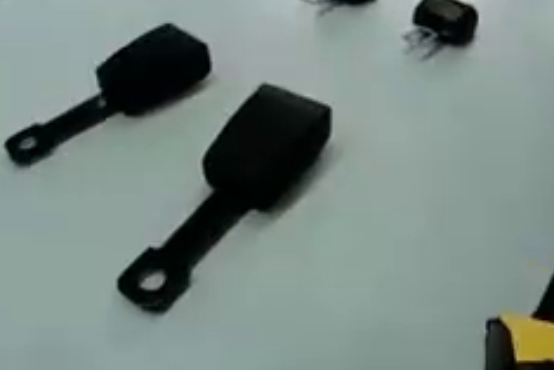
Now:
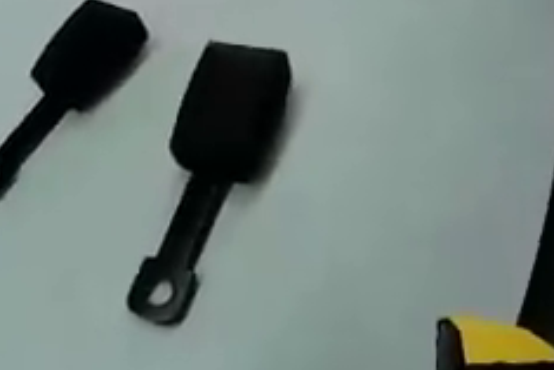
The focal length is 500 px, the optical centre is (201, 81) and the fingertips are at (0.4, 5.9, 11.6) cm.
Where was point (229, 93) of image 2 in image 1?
[270, 129]
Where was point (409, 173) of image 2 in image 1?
[416, 239]
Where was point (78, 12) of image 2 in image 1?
[153, 33]
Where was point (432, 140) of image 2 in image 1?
[445, 217]
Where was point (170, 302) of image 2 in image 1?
[161, 291]
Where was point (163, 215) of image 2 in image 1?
[177, 217]
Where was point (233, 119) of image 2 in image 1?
[267, 152]
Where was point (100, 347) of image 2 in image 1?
[80, 315]
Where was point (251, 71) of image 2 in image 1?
[294, 116]
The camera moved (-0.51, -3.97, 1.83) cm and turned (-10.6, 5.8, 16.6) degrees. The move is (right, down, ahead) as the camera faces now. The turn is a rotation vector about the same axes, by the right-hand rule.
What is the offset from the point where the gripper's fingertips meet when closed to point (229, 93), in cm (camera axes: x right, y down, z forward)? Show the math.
Match in image 1: (270, 129)
Lens distortion: small
Without the rotation = (270, 129) rotated by (10.6, -5.8, -16.6) degrees = (217, 23)
Disparity in y = 23 - 93 = -70 px
Pixels from centre = 23 - 81 = -58 px
Depth = (focal length · move down - pixels from centre · move ahead) / disparity = (500 · (-3.97) - (-58) · 1.83) / (-70) = (-1985 - (-106.14)) / (-70) = -1878.86 / (-70) = 26.8 cm
Right of the camera = (x - centre x) · depth / focal length = (229 - 201) · 26.8 / 500 = 1.5 cm
Down from the camera = (y - centre y) · depth / focal length = (93 - 81) · 26.8 / 500 = 0.6 cm
From the fingertips = (right, down, depth) - fingertips = (1.5, 0.6, 26.8) - (0.4, 5.9, 11.6) = (1.1, -5.3, 15.2) cm
Would the fingertips close on that exact spot? no
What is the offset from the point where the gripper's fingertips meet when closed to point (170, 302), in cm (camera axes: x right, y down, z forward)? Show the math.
Match in image 1: (161, 291)
Lens distortion: large, but it mostly cancels out here
Without the rotation = (161, 291) rotated by (10.6, -5.8, -16.6) degrees = (160, 201)
Disparity in y = 201 - 302 = -101 px
Pixels from centre = 201 - 81 = 120 px
Depth = (focal length · move down - pixels from centre · move ahead) / disparity = (500 · (-3.97) - 120 · 1.83) / (-101) = (-1985 - 219.6) / (-101) = -2204.6 / (-101) = 21.8 cm
Right of the camera ≈ -1.4 cm
Down from the camera ≈ 10.4 cm
From the fingertips = (right, down, depth) - fingertips = (-1.4, 10.4, 21.8) - (0.4, 5.9, 11.6) = (-1.8, 4.5, 10.2) cm
Would the fingertips close on that exact spot? no
